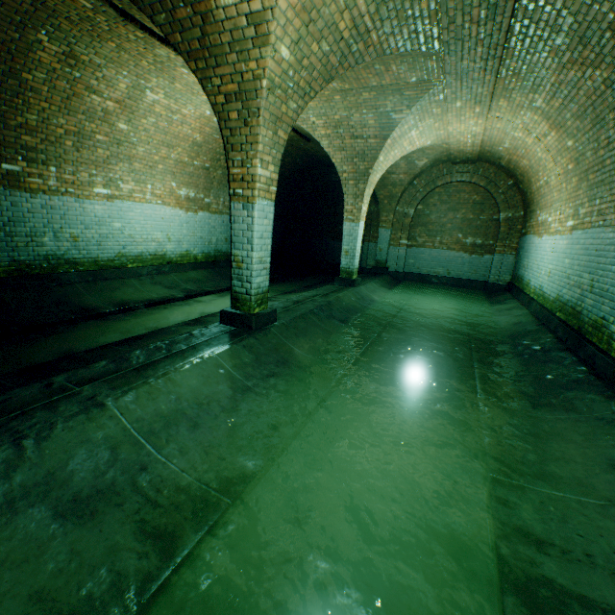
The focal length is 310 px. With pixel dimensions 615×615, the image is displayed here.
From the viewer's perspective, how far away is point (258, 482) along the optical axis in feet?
7.99

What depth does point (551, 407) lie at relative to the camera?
3535 millimetres

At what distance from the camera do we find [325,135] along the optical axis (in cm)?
778

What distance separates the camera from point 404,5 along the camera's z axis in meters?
3.78

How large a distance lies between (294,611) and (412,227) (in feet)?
42.7

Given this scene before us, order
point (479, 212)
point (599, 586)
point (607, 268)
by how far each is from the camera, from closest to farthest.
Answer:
1. point (599, 586)
2. point (607, 268)
3. point (479, 212)

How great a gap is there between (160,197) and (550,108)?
8.90 meters

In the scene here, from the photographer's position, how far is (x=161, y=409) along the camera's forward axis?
108 inches

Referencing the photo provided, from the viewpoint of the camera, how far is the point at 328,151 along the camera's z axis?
8.09 m

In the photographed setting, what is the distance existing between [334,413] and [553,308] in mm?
5712

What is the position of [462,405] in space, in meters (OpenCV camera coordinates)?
(1.94, 1.23, 3.85)

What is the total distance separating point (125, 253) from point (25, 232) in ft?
6.75

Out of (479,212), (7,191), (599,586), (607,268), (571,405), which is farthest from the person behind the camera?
(479,212)

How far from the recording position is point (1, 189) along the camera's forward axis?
5539 millimetres

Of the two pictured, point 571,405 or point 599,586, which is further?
point 571,405

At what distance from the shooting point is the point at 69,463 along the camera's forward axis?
2.09m

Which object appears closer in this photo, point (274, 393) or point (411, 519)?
point (411, 519)

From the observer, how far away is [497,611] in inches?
67.6

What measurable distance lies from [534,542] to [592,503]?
2.26 ft

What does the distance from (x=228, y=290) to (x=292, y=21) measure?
23.3 feet

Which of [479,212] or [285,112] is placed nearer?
[285,112]

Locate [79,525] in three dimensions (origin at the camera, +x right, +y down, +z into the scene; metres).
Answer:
(-1.35, 1.29, 1.82)

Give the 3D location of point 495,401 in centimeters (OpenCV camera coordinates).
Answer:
(229, 114, 375)
